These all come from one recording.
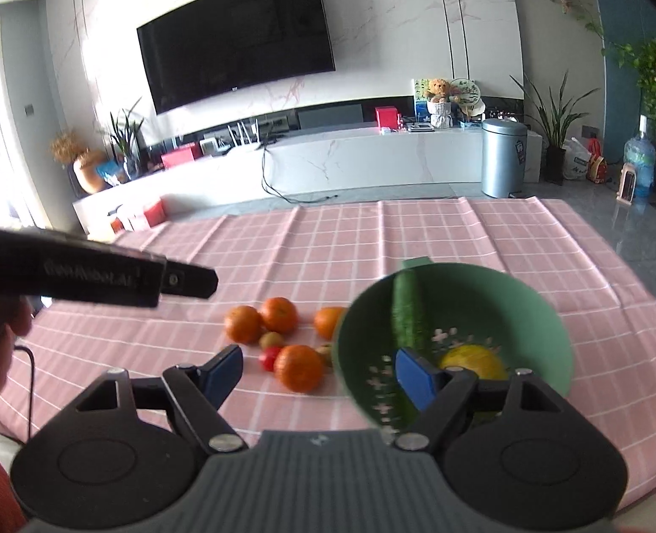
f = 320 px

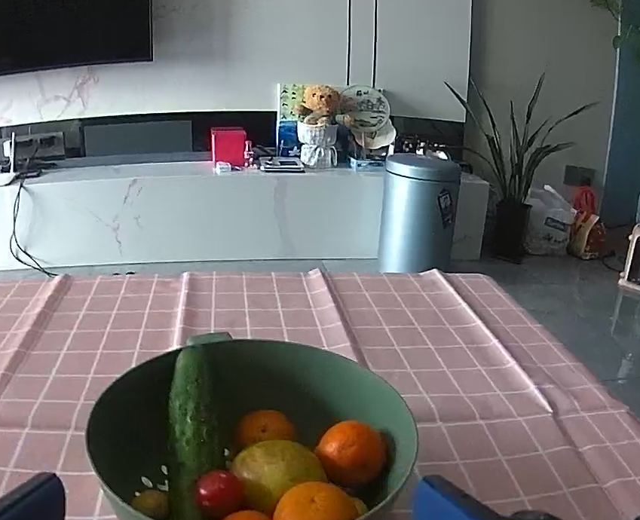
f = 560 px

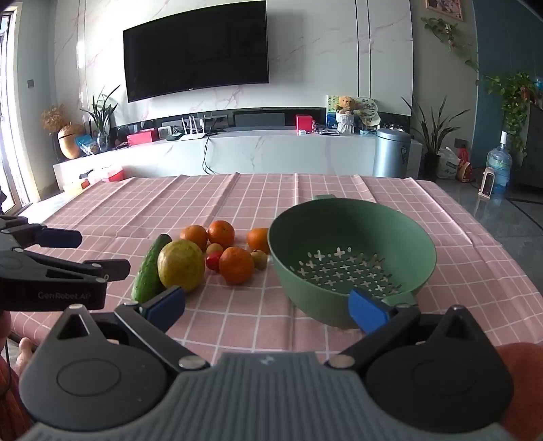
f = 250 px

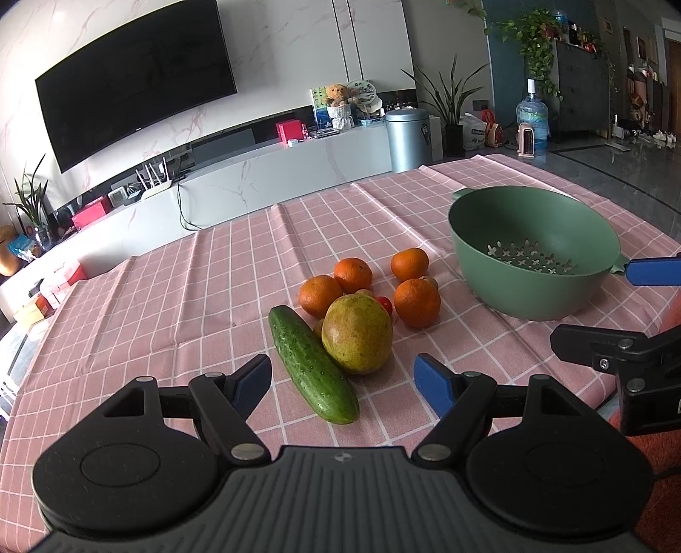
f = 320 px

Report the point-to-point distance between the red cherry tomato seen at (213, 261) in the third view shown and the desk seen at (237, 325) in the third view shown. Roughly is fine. 11 centimeters
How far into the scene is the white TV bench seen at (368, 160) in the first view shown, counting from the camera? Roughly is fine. 168 centimeters
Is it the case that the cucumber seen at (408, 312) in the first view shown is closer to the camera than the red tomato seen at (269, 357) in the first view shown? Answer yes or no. yes
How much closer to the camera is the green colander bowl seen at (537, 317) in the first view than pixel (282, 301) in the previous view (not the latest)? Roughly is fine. 6 centimeters
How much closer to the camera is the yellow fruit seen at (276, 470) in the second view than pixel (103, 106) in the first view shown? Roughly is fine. 146 centimeters
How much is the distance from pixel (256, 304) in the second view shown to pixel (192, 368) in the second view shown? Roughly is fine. 29 centimeters
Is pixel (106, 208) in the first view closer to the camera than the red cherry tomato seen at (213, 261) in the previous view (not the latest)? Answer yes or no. no
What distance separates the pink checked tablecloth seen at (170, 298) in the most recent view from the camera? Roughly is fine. 43 centimeters
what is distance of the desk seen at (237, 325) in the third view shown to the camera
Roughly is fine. 27 centimeters
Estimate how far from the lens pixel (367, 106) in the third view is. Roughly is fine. 170 centimeters
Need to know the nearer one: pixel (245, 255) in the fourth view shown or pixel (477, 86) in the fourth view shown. pixel (245, 255) in the fourth view shown
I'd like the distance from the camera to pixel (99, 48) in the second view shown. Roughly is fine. 174 centimeters
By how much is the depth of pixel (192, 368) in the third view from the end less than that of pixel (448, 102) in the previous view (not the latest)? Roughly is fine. 125 centimeters
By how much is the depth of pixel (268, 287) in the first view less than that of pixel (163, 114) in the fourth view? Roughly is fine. 94 centimeters
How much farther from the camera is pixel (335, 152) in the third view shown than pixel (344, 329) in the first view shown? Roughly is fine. 148 centimeters
